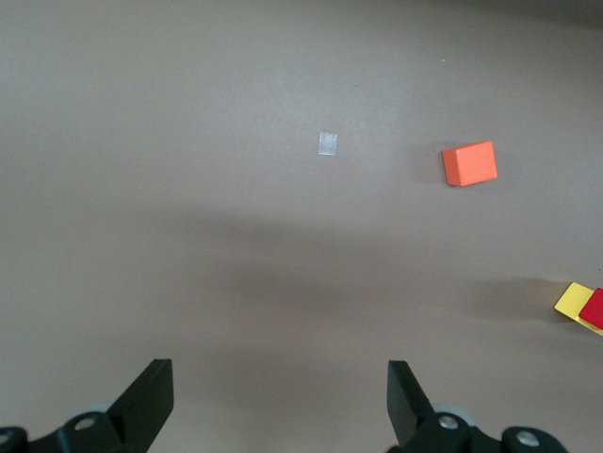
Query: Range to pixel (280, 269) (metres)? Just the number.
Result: 0.547
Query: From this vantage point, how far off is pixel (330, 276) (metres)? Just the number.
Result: 0.549
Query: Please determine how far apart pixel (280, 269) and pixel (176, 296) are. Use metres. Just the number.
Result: 0.164
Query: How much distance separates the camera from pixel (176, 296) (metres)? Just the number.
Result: 0.554
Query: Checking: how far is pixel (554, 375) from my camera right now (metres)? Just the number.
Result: 0.583
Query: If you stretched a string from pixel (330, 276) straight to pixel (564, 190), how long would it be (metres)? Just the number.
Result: 0.365
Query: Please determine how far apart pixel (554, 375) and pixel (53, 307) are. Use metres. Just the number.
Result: 0.798
